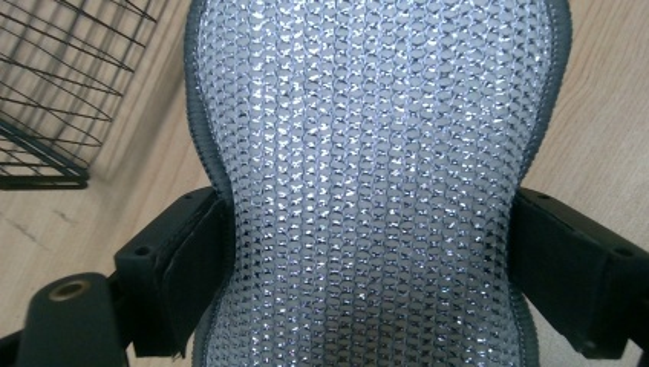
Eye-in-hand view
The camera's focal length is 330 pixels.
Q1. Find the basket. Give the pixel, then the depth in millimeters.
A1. (54, 92), 172 mm

